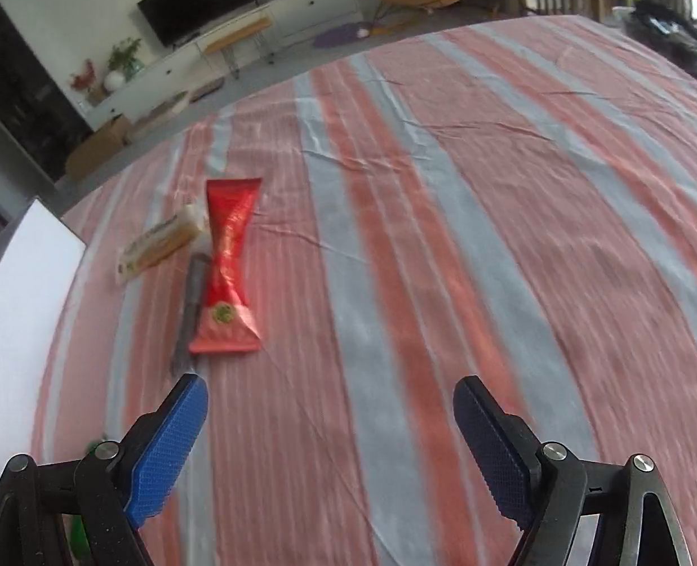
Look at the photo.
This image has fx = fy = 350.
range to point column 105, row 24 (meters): 1.687
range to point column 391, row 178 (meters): 0.241
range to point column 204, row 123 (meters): 0.424
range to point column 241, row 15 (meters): 1.881
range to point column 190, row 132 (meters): 0.425
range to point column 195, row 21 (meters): 1.939
